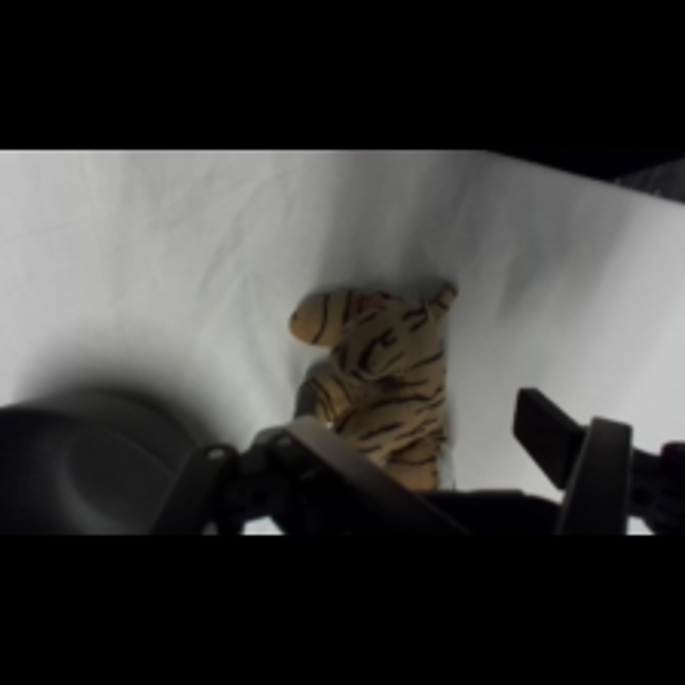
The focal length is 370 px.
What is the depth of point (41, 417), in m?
0.231
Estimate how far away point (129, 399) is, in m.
0.252
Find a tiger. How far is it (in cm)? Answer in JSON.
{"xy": [383, 392], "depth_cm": 18.3}
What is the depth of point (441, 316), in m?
0.214
